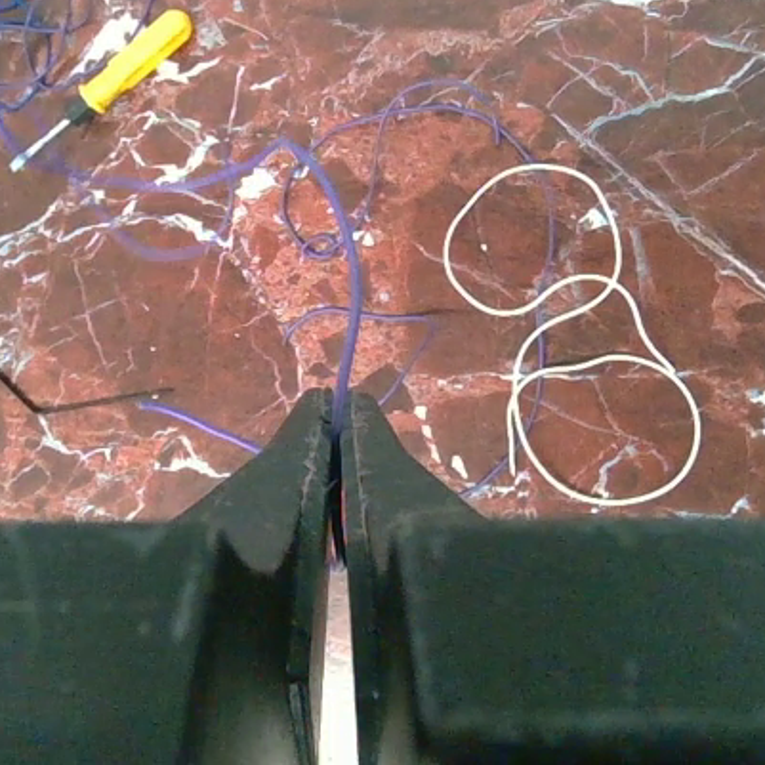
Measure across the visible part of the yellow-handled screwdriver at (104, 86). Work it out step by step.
Physical size ~ 13.4 cm
Edge pixels: (10, 168), (187, 15)
Size in pixels = sqrt((187 - 10)**2 + (168 - 15)**2) = 234 px
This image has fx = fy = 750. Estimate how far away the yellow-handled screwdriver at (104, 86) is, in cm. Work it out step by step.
Distance = focal length * physical size / size in pixels = 750 * 13.4 / 234 = 42.9 cm
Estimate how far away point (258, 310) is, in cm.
38.3
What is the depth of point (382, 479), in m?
0.094
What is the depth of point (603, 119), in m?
0.349
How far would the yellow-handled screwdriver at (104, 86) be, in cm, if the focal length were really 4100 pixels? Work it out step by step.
Distance = focal length * physical size / size in pixels = 4100 * 13.4 / 234 = 234.8 cm
